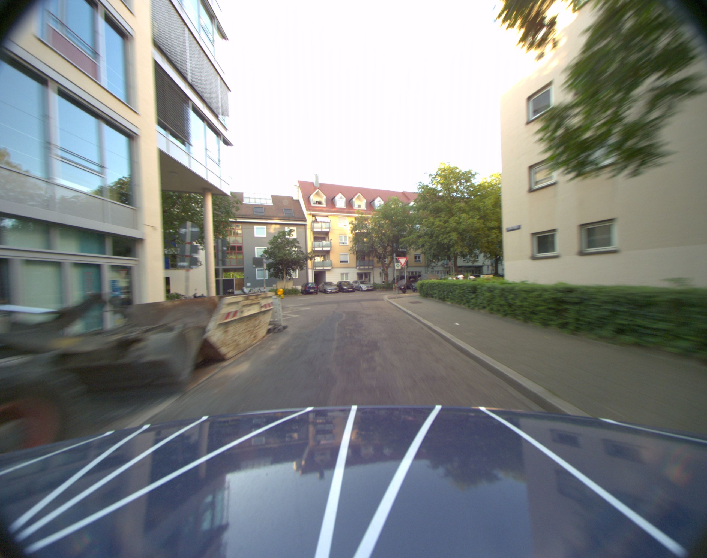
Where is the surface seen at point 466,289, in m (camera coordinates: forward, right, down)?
(10.76, 4.85, 0.33)

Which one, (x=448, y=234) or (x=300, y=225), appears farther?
(x=300, y=225)

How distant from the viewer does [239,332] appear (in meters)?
5.53

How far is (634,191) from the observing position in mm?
7369

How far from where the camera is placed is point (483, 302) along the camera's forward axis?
950 centimetres

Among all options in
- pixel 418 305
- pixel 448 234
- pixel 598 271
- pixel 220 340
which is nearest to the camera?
pixel 220 340

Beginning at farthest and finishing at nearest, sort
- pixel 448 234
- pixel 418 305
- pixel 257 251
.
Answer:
pixel 257 251 > pixel 448 234 > pixel 418 305

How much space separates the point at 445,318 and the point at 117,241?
36.1 ft

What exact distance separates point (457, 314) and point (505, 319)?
2.12 meters

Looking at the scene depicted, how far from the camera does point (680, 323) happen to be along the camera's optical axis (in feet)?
11.9

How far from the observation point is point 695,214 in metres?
6.37

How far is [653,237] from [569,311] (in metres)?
4.27

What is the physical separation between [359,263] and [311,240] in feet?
26.3

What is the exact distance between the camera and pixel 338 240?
38.1m

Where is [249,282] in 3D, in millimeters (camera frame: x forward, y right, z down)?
(33337, -14124, 111)

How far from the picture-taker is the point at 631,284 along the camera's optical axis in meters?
7.50

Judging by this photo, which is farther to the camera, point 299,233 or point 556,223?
point 299,233

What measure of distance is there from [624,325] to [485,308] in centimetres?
502

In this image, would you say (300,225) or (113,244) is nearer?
(113,244)

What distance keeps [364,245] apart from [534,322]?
27.2m

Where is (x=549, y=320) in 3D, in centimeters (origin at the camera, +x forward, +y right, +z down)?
(623, 489, 97)

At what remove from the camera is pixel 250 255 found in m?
33.4

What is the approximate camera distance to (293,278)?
31.8 metres
